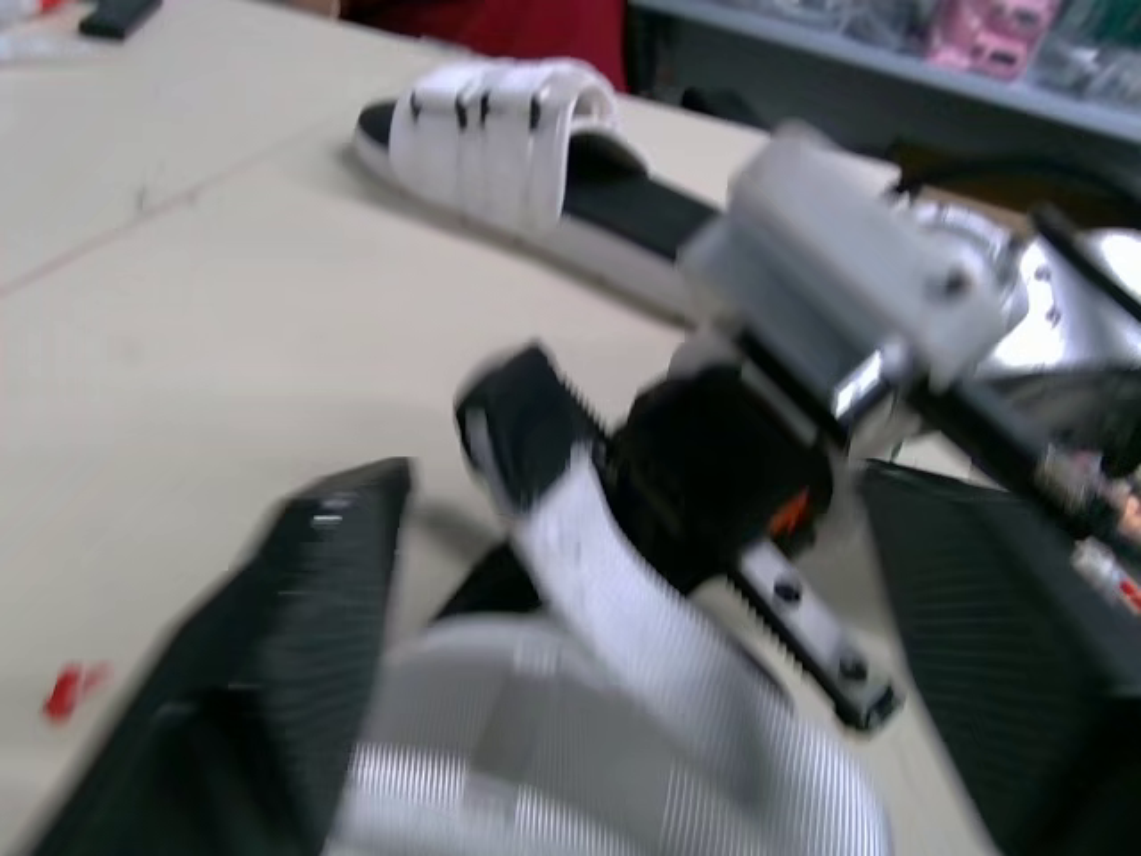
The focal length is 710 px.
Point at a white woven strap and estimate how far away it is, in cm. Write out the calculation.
Pixel: (482, 134)
Endpoints: (513, 60), (516, 231)
Size in pixels = √((516 − 513)² + (231 − 60)²) = 171 px
Actual size ≈ 8.6 cm
Depth = focal length × actual size ÷ size in pixels = 710 × 8.6 ÷ 171 = 35.7 cm
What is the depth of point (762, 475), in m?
0.148
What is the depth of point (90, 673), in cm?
16.2
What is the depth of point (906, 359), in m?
0.109
